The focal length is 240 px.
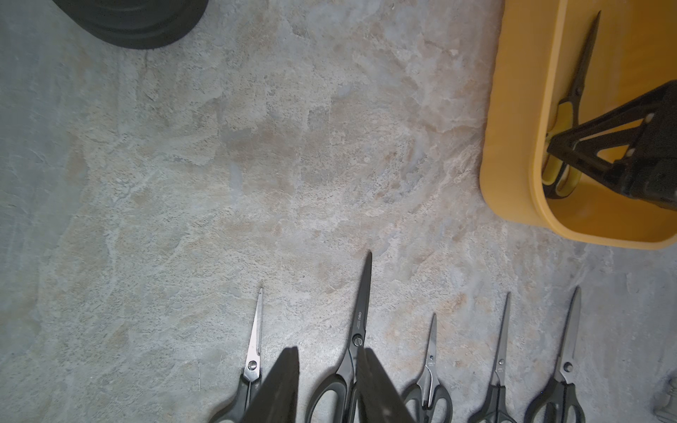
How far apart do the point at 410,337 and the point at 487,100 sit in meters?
0.22

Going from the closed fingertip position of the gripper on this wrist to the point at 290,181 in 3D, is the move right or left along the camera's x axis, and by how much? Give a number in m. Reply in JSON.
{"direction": "left", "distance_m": 0.036}

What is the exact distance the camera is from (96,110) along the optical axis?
171 mm

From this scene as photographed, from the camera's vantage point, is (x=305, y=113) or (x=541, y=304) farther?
(x=541, y=304)

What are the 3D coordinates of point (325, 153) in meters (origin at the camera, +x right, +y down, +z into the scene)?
(-0.006, -0.050, 0.201)

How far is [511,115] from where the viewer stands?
0.19 m

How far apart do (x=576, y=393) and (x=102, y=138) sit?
51.3cm

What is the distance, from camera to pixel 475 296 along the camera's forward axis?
236 mm

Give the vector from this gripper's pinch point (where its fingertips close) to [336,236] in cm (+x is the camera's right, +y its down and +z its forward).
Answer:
(0.3, -3.4, 11.2)

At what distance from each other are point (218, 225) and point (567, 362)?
14.83 inches

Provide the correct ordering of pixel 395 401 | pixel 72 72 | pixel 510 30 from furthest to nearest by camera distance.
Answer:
pixel 510 30, pixel 72 72, pixel 395 401

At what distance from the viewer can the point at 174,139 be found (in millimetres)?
181

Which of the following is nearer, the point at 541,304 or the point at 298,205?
the point at 298,205

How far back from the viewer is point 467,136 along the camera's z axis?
0.728 ft

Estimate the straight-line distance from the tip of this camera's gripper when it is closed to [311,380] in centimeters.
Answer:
14.7

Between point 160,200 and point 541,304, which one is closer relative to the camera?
point 160,200

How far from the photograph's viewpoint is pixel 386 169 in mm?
211

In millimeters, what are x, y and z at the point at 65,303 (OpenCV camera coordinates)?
(-200, 61, 176)

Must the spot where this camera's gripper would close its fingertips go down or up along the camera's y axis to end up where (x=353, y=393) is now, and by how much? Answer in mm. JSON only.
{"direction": "down", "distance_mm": 99}

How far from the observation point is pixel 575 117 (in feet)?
0.76

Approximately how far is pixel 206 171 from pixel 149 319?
4.64 inches

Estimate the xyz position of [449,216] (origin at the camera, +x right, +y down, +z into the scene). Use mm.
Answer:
(111, 0, 225)

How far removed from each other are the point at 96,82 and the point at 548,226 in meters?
0.34

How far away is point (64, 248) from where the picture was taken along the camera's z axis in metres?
0.17

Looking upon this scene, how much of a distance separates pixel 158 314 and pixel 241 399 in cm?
9.4

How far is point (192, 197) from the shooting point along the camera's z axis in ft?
0.61

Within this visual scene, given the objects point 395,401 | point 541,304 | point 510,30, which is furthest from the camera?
point 541,304
